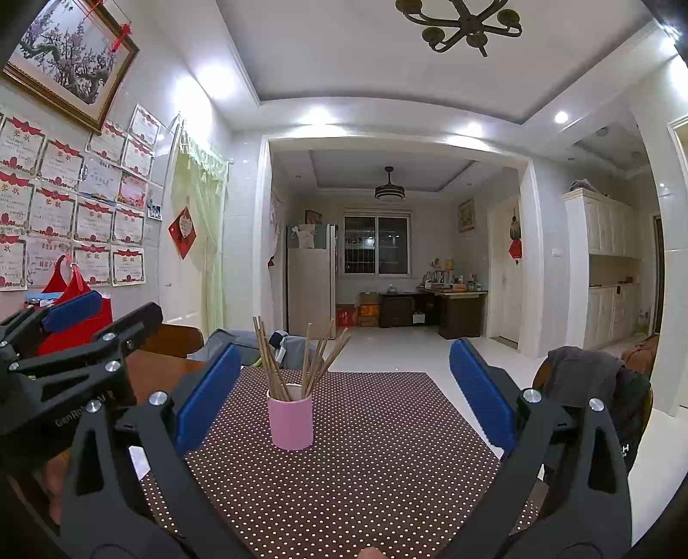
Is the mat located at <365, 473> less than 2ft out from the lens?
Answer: yes
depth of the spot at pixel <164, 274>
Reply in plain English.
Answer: The spot at pixel <164, 274> appears at a camera distance of 4.8ft.
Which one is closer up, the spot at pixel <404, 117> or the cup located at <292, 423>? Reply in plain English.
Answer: Comparing the spot at pixel <404, 117> with the cup located at <292, 423>, the nearer to the camera is the cup located at <292, 423>.
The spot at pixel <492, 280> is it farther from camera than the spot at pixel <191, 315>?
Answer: yes
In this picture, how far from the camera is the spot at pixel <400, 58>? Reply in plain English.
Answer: The camera depth at the spot at pixel <400, 58> is 5.1ft.
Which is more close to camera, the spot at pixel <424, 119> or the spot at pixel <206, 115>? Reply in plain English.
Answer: Of the spot at pixel <424, 119> and the spot at pixel <206, 115>, the shallower in depth is the spot at pixel <206, 115>.
